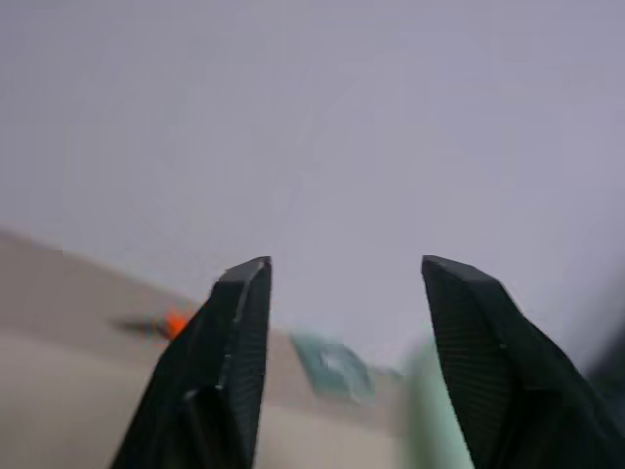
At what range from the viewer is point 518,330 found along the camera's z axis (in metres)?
0.065

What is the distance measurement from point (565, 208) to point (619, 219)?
0.145 meters

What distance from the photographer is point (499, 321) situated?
6.6cm

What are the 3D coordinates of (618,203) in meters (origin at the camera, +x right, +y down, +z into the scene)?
(0.661, -0.071, 0.821)

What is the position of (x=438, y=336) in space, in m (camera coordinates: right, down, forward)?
(0.031, 0.024, 0.093)

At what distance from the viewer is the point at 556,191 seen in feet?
2.590

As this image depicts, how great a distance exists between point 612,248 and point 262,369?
3.384 feet

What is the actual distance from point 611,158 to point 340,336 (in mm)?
681

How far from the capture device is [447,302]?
0.284 ft

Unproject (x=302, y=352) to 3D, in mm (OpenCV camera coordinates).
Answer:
(-18, 202, 669)

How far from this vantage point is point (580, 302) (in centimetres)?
89.6

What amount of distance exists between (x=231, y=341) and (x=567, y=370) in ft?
0.178

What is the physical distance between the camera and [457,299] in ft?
0.263

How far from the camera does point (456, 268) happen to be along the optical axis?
8.5 cm

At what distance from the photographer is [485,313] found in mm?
68

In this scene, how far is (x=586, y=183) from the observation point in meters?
0.798

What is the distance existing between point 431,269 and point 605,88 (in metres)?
0.955

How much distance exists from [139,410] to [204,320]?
0.017m
